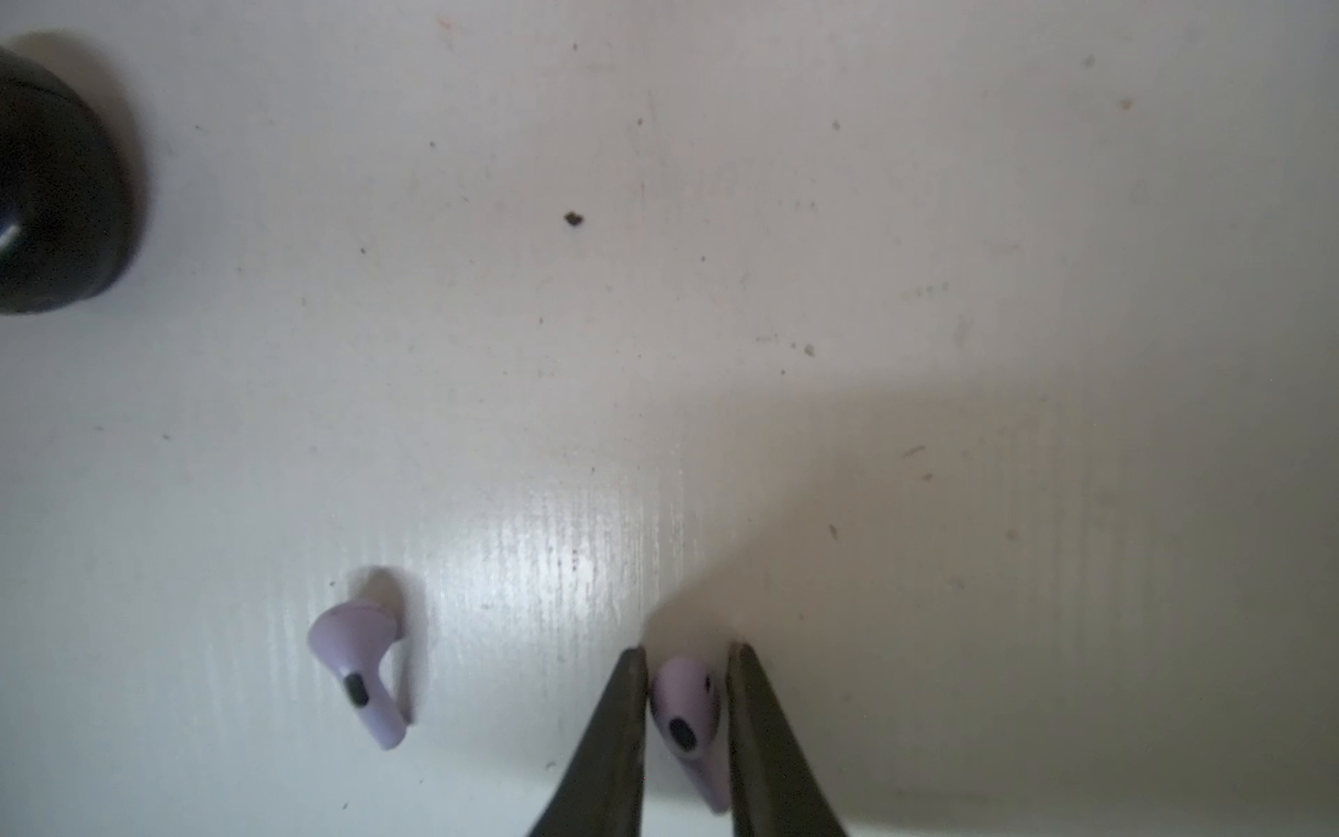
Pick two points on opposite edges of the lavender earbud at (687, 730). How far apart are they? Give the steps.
Real span ≈ 2.5 cm
Edges: (681, 656), (692, 783)
Apparent span = √((692 - 681)² + (783 - 656)²) = 127 px
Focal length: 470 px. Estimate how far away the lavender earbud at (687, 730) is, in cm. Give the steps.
Distance from the camera = focal length · real span / apparent span = 470 · 2.5 / 127 = 9.3 cm
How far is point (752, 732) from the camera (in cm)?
7.0
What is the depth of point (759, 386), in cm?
9.0
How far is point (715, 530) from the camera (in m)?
0.10
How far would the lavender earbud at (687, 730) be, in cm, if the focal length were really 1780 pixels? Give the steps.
Distance from the camera = focal length · real span / apparent span = 1780 · 2.5 / 127 = 35.0 cm
